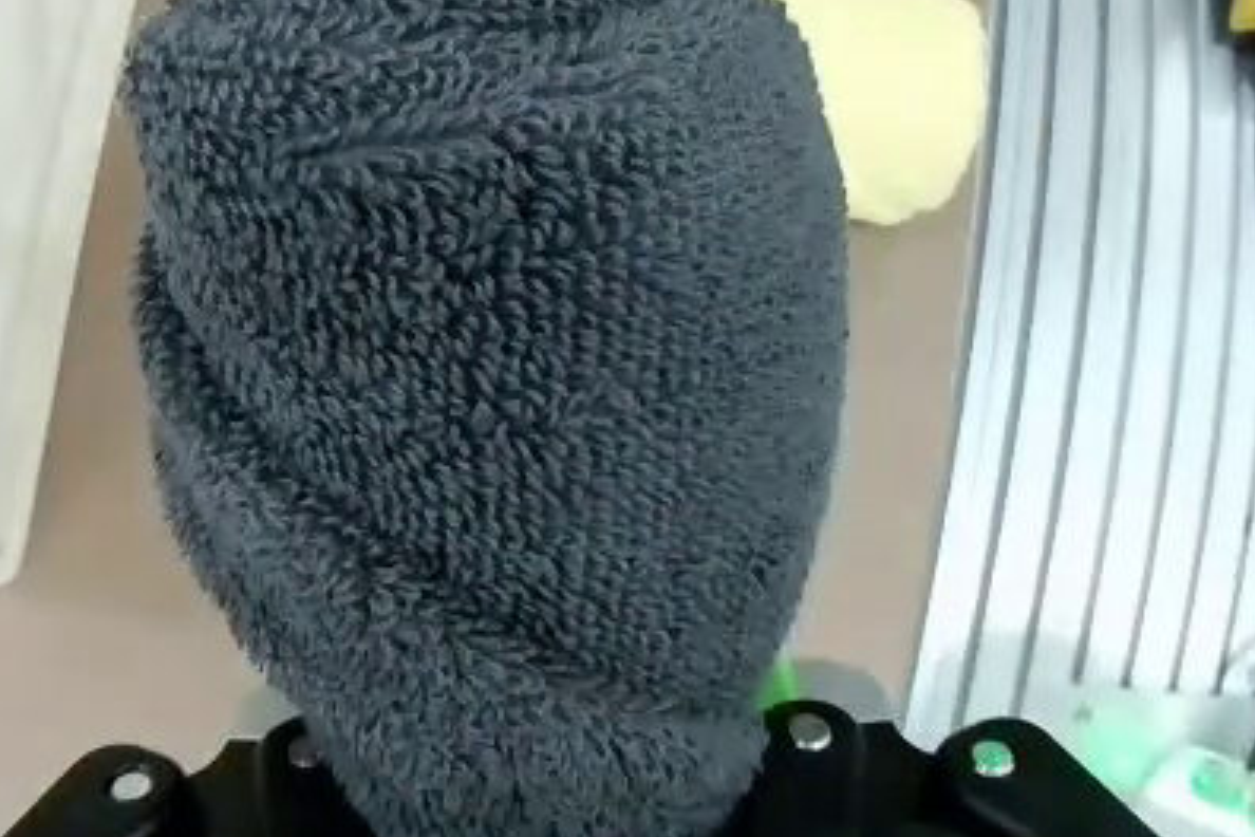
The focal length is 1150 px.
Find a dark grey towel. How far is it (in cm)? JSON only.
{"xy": [483, 397], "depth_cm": 8.2}
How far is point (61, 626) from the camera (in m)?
0.380
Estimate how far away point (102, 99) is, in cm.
40.1
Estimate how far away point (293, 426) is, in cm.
8.6
